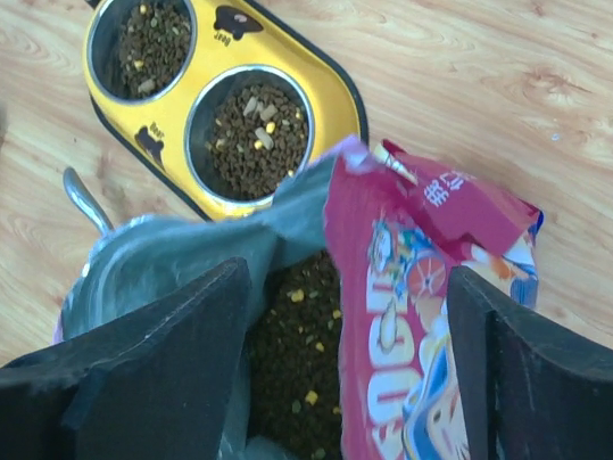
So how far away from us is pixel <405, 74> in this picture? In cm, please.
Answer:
46.9 centimeters
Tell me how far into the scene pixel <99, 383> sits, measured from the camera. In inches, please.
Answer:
2.8 inches
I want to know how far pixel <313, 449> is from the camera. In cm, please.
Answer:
35.4 centimeters
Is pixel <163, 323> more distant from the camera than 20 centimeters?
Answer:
no
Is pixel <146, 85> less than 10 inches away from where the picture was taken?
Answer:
no
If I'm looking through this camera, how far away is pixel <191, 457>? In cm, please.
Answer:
10.8 centimeters
